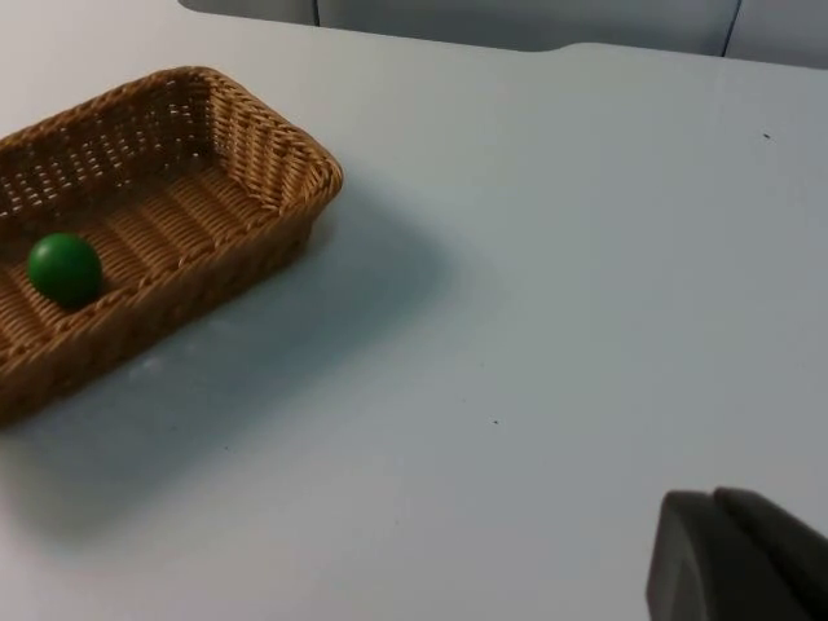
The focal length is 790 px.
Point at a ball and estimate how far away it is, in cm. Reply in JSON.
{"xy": [64, 268], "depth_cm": 48.2}
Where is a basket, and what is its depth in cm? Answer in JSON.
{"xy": [278, 161], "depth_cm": 54.5}
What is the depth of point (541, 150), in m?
0.62
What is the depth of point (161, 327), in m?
0.48
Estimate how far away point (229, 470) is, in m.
0.43
